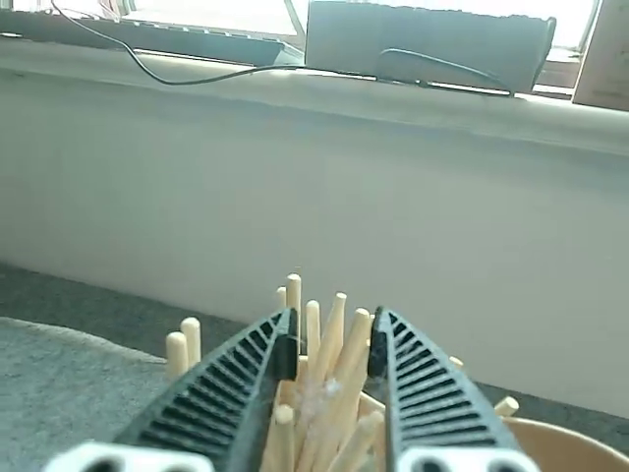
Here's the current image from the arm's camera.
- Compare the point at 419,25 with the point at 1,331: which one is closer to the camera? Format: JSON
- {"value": "point at 419,25"}
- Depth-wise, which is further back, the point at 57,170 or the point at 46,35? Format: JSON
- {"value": "point at 57,170"}
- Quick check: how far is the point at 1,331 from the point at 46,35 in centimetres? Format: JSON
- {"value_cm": 29}
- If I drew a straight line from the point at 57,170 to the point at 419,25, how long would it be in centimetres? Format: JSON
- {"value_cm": 42}
